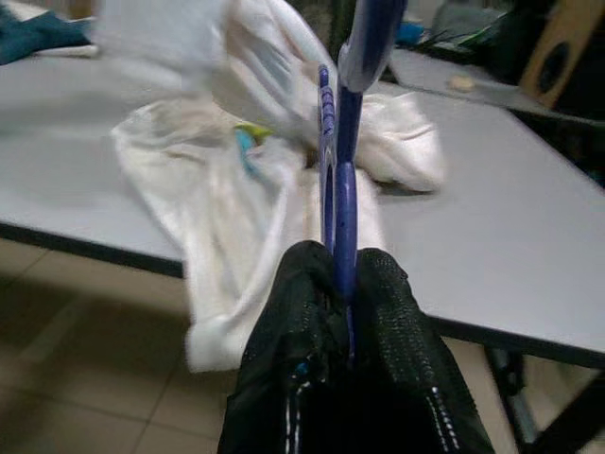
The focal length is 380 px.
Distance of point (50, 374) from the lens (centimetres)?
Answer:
88.8 centimetres
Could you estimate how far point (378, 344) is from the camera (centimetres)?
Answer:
6.2 centimetres
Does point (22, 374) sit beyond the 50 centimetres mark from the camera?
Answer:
yes
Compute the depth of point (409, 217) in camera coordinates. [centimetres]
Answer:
34.4 centimetres
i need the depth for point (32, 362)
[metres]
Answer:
0.906 metres
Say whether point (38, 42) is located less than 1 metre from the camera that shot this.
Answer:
yes
